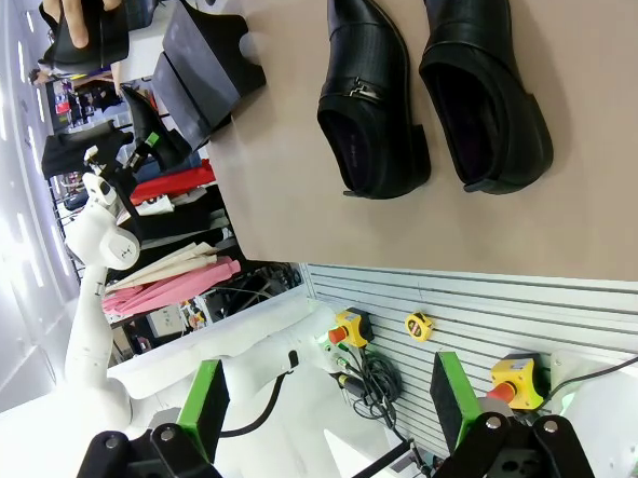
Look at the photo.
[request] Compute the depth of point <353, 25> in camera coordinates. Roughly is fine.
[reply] around 0.41 m
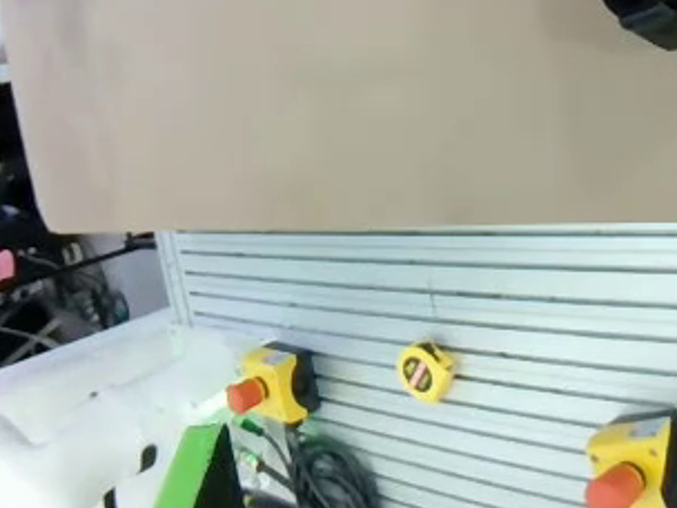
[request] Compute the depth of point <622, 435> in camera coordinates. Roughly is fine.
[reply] around 0.63 m
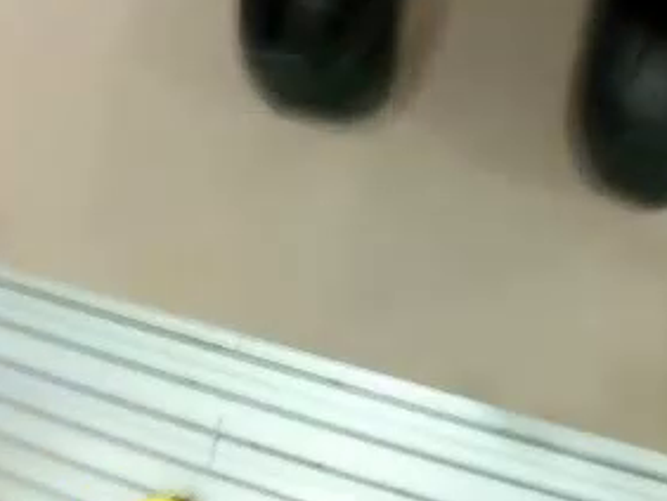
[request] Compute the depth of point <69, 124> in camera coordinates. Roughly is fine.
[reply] around 0.46 m
